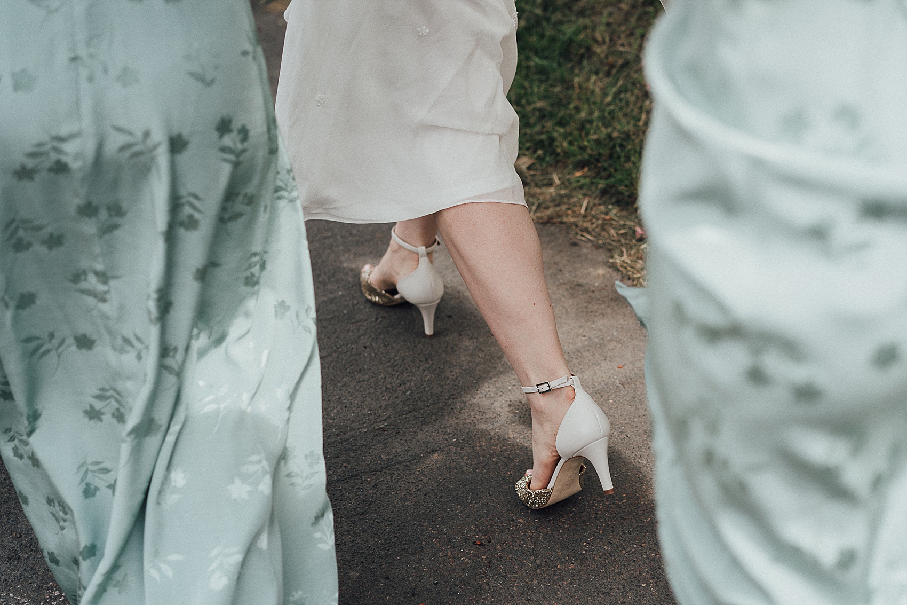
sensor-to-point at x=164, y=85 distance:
4 feet
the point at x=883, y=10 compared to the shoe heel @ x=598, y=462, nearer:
The point at x=883, y=10
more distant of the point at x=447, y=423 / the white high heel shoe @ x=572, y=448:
The point at x=447, y=423
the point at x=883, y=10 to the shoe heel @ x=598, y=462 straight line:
3 feet
